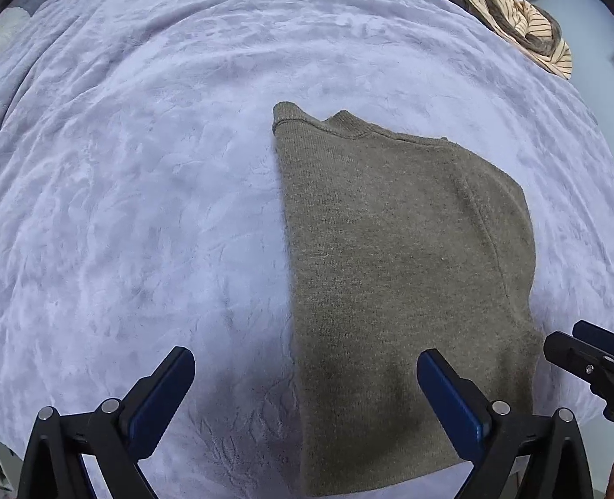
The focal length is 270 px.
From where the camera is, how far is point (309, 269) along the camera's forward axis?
0.15 m

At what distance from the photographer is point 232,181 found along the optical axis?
0.21 m

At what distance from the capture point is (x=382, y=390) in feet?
0.43

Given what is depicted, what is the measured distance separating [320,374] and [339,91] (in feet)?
0.84

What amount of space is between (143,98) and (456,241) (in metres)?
0.34

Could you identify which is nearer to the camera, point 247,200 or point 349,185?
point 349,185

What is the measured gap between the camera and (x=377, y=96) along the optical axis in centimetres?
24.2

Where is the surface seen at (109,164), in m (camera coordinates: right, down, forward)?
(-0.201, -0.092, 0.209)

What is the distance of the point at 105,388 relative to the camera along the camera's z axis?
5.95 inches

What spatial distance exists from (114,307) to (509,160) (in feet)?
1.43

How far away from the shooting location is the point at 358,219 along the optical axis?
15.5cm

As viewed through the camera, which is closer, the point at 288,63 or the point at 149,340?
the point at 149,340

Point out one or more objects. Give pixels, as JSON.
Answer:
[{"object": "striped garment", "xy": [523, 24]}]

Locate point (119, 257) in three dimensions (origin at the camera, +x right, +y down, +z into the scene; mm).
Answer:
(-158, 3, 186)

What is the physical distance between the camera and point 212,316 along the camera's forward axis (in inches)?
7.01

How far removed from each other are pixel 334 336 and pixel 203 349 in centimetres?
9.7

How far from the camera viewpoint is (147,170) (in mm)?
208
